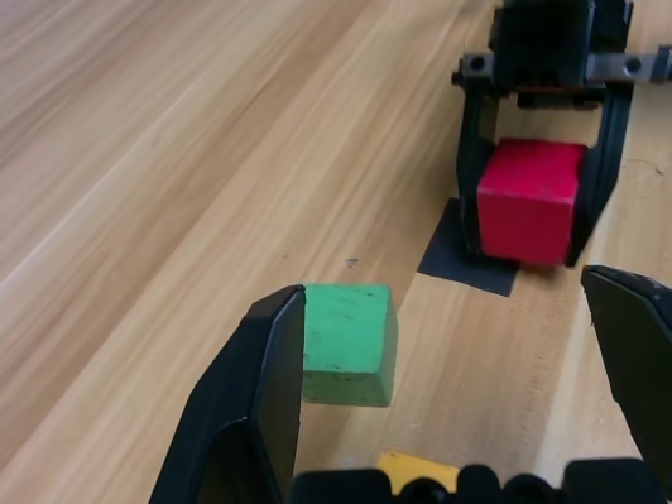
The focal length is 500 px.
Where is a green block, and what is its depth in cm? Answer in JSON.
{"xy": [348, 341], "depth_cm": 20.1}
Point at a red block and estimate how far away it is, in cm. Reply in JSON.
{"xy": [529, 200], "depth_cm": 20.9}
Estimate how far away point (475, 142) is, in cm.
22.5
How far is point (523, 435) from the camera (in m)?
0.208
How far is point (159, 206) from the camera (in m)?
0.306
